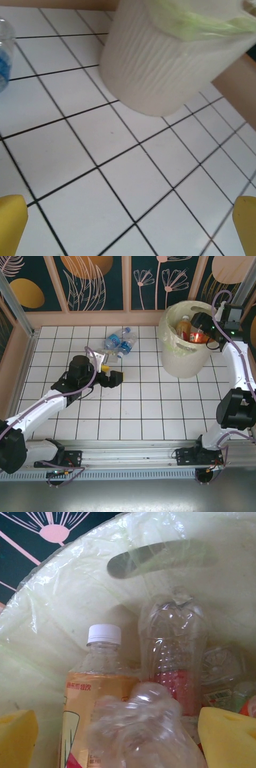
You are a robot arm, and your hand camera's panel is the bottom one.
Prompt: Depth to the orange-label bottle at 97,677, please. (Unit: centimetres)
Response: 15.9

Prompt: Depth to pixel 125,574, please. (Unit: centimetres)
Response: 18.7

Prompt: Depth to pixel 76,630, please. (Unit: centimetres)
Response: 21.6

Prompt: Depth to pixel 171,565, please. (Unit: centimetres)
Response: 17.0

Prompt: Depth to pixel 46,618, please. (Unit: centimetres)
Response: 19.5

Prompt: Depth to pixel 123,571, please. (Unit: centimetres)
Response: 18.4

